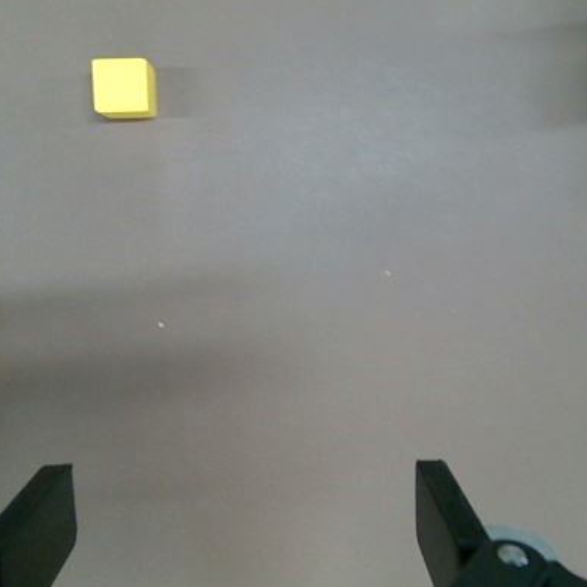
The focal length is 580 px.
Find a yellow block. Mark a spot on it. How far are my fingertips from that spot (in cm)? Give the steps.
Where the fingertips would meet: at (245, 472), depth ≈ 16.4 cm
Yellow block: at (125, 83), depth ≈ 53.4 cm
Ahead = object depth - fingertip depth = 53.4 - 16.4 = 37.0 cm
Right of the fingertips ≈ -13.6 cm
Down from the fingertips ≈ -22.5 cm
Straight-line distance = √(ahead² + right² + down²) = √(37.0² + (-13.6)² + (-22.5)²) = 45.4 cm
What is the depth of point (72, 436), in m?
0.621
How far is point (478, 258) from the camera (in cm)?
61.0
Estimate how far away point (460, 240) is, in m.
0.607
